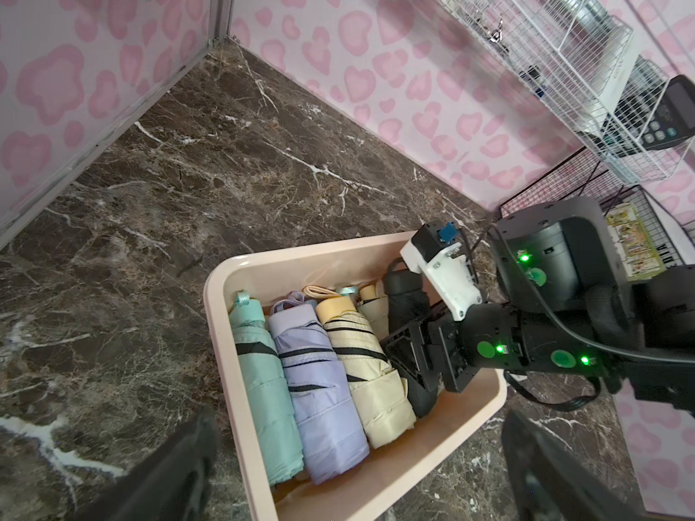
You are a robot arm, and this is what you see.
### what depth is the black umbrella at
Roughly 32.7 cm

